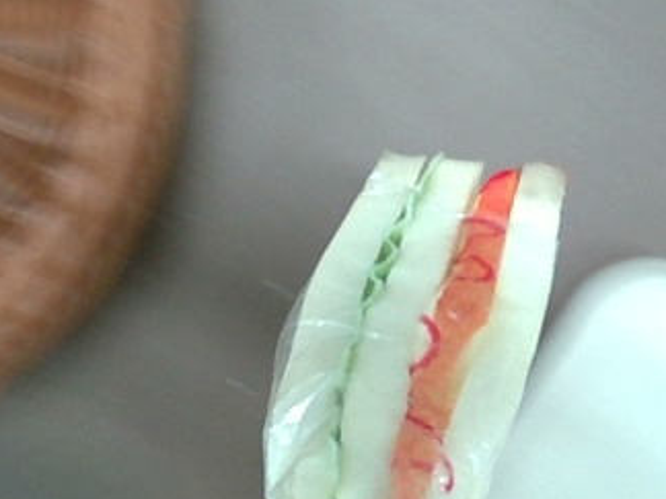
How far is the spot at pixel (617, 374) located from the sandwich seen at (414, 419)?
About 203mm.
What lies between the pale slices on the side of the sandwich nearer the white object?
An orange-red filling with thin red curls is between them.
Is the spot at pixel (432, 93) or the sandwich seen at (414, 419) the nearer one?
The sandwich seen at (414, 419).
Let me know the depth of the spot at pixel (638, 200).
About 305mm.
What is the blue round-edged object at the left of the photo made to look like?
It isn't blue; it's brown.
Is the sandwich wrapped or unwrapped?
It is wrapped in clear plastic.
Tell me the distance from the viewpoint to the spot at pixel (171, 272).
About 320mm.
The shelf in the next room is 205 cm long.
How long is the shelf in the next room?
205 cm
